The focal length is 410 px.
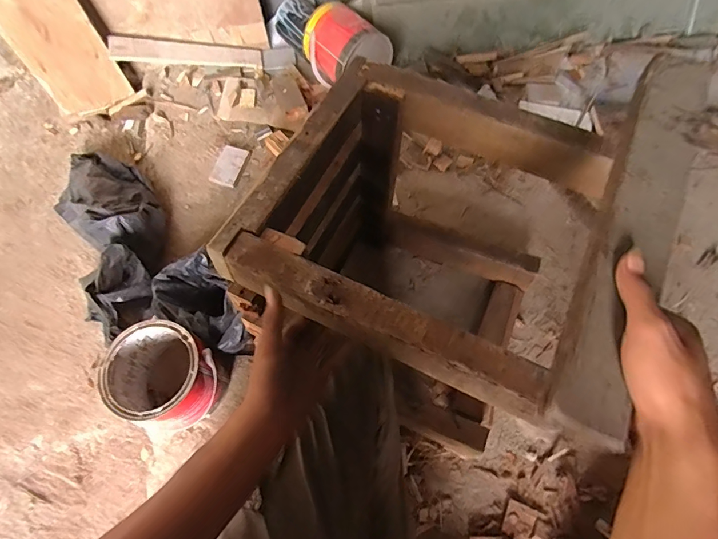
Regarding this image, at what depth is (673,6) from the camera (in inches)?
42.80

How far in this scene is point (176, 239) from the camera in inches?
35.31

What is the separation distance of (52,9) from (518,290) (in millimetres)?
1127

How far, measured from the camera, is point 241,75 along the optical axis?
1053mm

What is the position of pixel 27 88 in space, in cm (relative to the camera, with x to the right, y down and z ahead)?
(-88.5, -48.4, 110.7)

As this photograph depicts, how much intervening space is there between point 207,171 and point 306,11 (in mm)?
483

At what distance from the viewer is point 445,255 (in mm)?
849

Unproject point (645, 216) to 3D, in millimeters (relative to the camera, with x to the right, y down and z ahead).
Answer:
(233, -43, 337)

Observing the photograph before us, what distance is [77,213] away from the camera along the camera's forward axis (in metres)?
0.823

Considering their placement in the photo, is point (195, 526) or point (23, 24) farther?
point (23, 24)

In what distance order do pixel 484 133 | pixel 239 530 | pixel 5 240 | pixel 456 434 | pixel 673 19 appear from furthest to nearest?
pixel 673 19
pixel 5 240
pixel 456 434
pixel 484 133
pixel 239 530

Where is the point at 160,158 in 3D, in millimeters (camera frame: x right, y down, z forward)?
(-474, -264, 988)

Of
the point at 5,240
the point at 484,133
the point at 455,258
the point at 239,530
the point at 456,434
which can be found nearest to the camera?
the point at 239,530

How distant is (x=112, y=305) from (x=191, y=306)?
137mm

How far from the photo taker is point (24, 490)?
0.741 meters

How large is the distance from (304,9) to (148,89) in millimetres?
439

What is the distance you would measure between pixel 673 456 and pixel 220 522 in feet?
1.161

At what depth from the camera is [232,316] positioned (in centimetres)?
69.5

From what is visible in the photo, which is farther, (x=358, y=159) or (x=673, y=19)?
(x=673, y=19)

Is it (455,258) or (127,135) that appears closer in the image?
(455,258)

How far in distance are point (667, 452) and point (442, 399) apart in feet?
1.740

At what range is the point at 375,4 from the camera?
3.282ft

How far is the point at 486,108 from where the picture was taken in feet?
1.800
